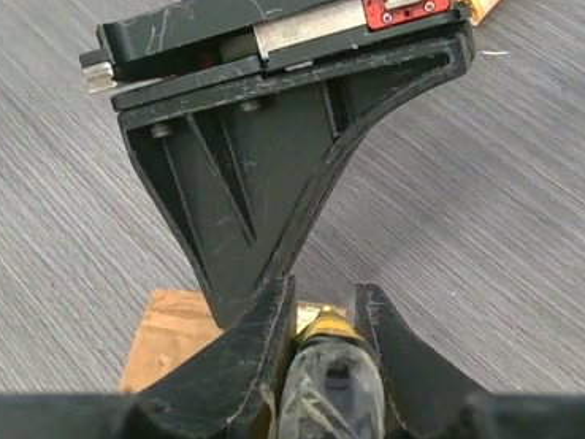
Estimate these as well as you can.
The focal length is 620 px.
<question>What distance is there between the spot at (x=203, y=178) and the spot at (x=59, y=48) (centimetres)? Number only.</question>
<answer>24.4</answer>
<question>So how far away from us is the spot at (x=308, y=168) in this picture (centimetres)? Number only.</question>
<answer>18.1</answer>
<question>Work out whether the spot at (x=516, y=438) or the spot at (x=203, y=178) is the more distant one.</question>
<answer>spot at (x=203, y=178)</answer>
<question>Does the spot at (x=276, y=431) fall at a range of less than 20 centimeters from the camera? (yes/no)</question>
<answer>yes</answer>
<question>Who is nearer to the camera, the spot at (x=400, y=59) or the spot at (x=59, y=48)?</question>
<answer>spot at (x=400, y=59)</answer>
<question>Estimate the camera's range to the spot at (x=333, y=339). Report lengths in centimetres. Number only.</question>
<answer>10.1</answer>
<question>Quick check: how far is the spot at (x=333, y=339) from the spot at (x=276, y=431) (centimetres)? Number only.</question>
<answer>2.0</answer>
